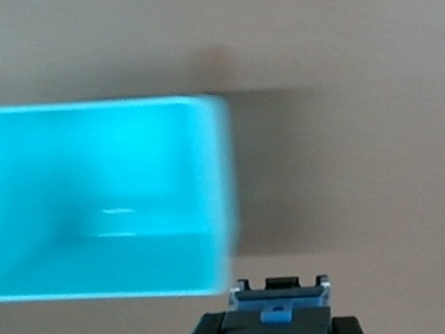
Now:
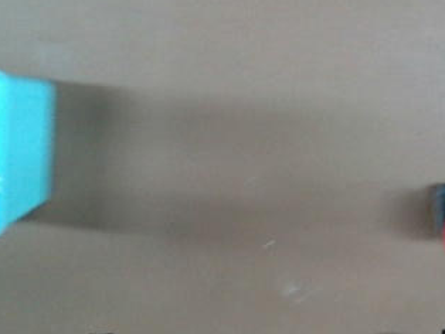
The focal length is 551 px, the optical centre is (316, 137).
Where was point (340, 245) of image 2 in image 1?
out of view
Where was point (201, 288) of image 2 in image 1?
[422, 294]
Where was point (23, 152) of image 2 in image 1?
[216, 183]
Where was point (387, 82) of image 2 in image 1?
out of view
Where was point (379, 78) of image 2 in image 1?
out of view
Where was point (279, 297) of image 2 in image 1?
out of view
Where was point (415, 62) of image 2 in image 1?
out of view
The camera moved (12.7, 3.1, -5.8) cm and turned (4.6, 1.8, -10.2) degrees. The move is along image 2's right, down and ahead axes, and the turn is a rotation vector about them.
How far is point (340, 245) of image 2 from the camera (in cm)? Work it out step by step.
Match in image 1: out of view, so can't triangulate
Estimated depth ≈ 41.8 cm
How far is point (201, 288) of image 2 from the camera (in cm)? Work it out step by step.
Match in image 1: (422, 294)
Lens distortion: small
Corrected for the turn = (422, 294) rotated by (-4.6, -1.8, 10.2) degrees = (373, 357)
Parallax in x = 373 − 201 = 172 px
Pixels from centre = 373 − 316 = 57 px
Depth = (focal length × move right − pixels from centre × move ahead) ÷ parallax = (551 × 12.7 − 57 × (-5.8)) ÷ 172 = (6997.7 − (-330.6)) ÷ 172 = 7328.3 ÷ 172 = 42.6 cm
